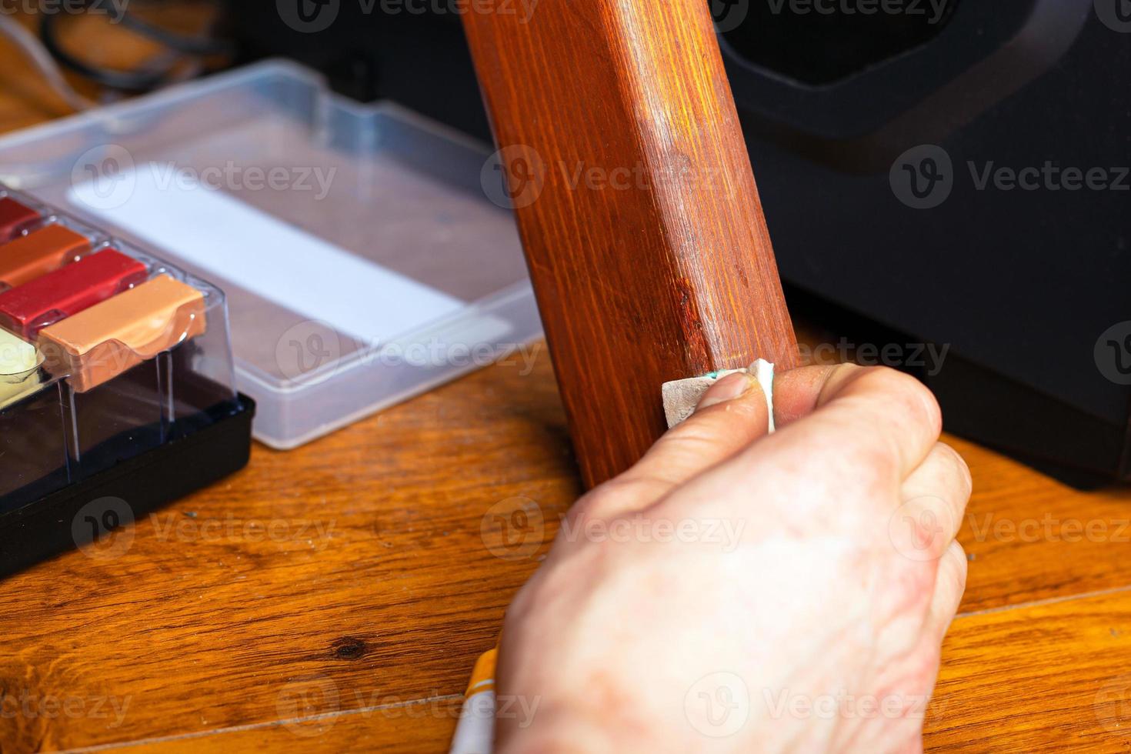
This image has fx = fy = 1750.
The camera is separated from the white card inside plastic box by 521 millimeters.
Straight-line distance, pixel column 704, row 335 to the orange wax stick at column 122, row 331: 124 millimeters.
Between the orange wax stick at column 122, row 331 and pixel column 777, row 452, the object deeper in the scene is the orange wax stick at column 122, row 331.
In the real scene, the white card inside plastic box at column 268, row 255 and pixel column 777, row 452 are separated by 252 millimeters, point to point.
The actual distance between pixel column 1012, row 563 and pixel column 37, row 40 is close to 430 millimeters.
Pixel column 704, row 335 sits 361 millimeters from the camera.
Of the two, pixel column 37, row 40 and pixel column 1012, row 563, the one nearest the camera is pixel column 1012, row 563.
